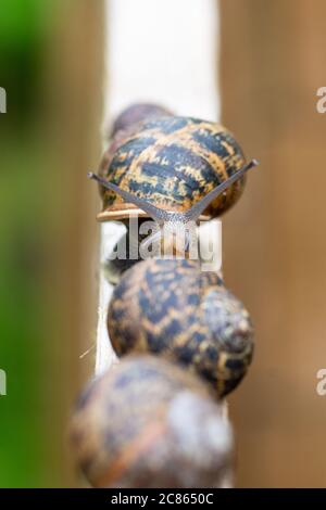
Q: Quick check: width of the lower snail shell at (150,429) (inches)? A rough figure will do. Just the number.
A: 1
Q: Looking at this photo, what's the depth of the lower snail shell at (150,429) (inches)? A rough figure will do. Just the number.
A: 8
